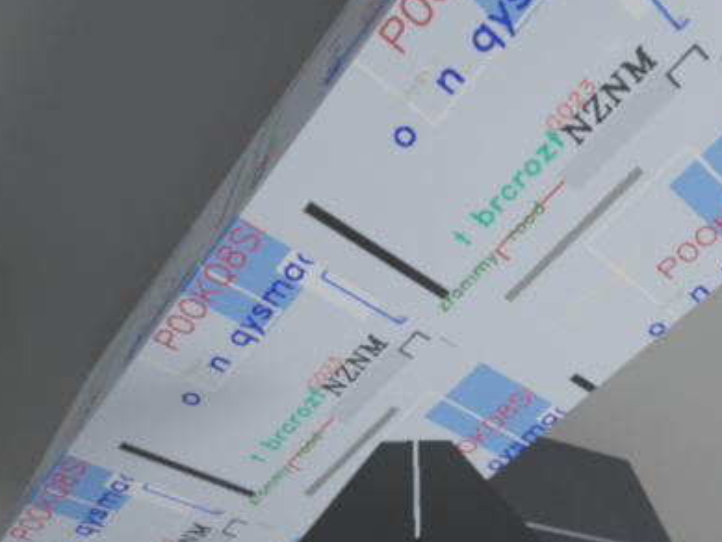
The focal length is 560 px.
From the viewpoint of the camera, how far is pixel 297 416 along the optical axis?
148mm

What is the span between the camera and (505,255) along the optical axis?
4.87 inches

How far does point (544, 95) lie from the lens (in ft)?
0.344

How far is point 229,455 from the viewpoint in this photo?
15.4 centimetres

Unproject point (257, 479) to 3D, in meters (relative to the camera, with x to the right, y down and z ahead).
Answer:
(-0.028, 0.057, 0.160)

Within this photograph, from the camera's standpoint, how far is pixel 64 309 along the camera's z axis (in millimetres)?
213

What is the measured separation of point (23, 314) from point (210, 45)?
0.120 metres

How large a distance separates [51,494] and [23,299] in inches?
3.13

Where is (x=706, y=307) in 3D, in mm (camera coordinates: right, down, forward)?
(144, 15, 222)

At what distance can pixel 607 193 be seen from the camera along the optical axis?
11.6 centimetres

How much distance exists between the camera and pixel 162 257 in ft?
0.665

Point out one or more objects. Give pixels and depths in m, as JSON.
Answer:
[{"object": "box", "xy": [489, 216], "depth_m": 0.118}]

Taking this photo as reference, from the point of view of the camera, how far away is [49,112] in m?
0.176
